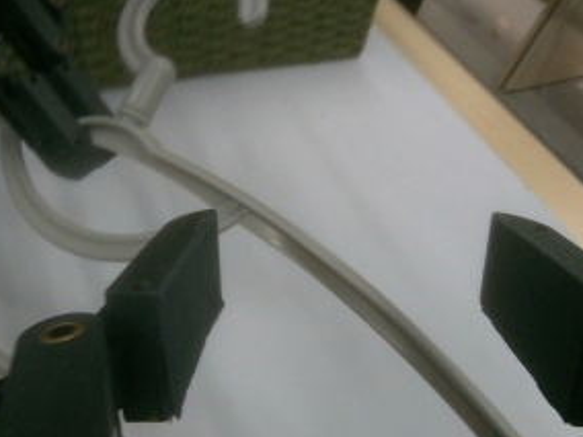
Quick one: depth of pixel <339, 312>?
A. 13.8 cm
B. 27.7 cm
B. 27.7 cm
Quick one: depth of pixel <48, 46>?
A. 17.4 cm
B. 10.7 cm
A. 17.4 cm
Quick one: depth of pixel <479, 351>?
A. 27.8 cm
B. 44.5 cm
A. 27.8 cm
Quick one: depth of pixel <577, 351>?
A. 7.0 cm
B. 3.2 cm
A. 7.0 cm
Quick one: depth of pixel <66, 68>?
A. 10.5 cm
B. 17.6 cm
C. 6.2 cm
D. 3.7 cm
B. 17.6 cm
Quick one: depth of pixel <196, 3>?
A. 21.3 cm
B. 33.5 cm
B. 33.5 cm
